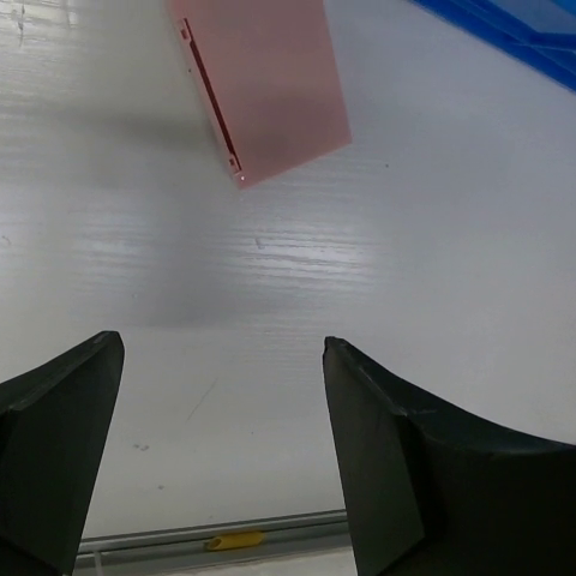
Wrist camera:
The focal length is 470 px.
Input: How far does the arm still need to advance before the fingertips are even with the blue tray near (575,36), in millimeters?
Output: Roughly 83 millimetres ahead of the tips.
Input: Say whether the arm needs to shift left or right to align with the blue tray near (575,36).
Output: The blue tray near (575,36)? right.
